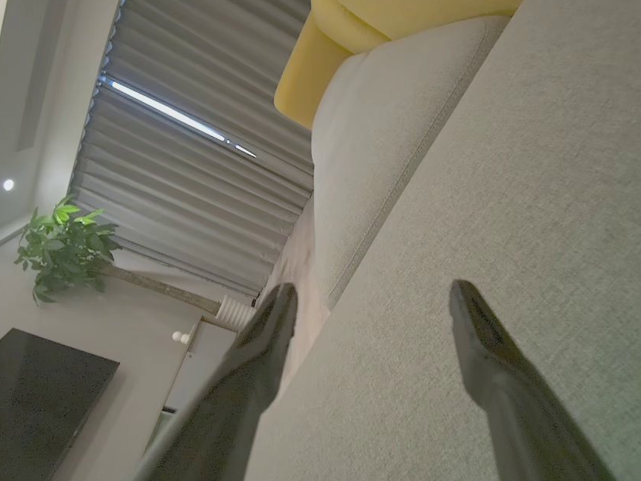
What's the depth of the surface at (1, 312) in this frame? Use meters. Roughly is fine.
2.91 meters

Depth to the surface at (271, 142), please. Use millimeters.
3745 millimeters

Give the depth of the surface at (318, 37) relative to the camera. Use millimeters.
2567 millimeters

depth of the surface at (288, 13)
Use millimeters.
3335 millimeters

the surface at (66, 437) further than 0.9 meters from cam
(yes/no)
yes

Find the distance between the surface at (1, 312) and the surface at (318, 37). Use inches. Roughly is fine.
116 inches

